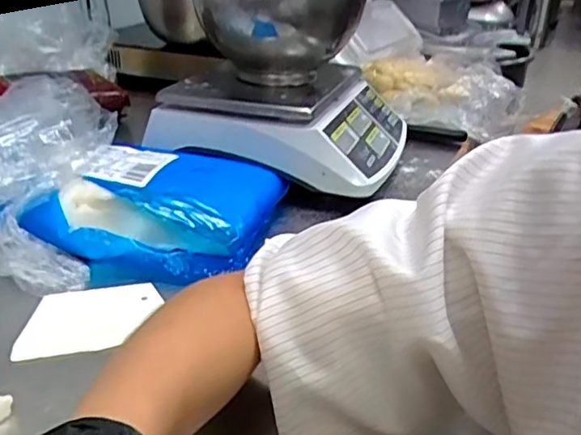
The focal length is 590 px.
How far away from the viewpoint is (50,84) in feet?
2.007

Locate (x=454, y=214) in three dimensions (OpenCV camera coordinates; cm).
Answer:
(8.6, -0.1, 31.0)

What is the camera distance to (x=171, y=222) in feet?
1.814

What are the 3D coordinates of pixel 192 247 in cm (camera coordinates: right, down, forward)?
(-9.2, 2.8, 55.6)

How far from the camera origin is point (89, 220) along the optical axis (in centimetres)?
55.0

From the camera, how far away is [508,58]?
1669 millimetres

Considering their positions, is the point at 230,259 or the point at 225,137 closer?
the point at 230,259

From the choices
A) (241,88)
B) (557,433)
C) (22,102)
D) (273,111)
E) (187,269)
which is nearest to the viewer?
(557,433)

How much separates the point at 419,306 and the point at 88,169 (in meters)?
0.411

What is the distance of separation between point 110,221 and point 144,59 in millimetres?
539

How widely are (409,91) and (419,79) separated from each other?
25 mm

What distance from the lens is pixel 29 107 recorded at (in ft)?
1.896

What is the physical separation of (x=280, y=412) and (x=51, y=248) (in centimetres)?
27.5

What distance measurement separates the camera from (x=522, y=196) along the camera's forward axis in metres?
0.289

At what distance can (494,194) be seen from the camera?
299mm

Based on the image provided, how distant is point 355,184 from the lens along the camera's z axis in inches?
25.82

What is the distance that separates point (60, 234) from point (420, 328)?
36.2 cm

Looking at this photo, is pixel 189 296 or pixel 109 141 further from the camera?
pixel 109 141

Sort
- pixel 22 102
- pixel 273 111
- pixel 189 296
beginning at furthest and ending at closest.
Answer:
pixel 273 111
pixel 22 102
pixel 189 296

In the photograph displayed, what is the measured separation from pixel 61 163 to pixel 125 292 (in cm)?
15.0

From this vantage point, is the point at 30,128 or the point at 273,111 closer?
the point at 30,128

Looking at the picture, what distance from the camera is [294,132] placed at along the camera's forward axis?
0.662 m

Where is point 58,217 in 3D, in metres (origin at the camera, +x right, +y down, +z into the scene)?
(-0.211, 0.000, 0.540)
